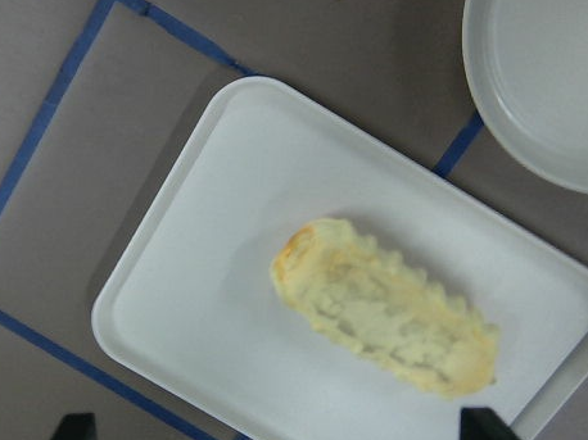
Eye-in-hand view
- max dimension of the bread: 15.5cm.
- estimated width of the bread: 6.4cm.
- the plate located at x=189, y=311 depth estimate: 41.7cm.
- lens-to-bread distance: 35.9cm.
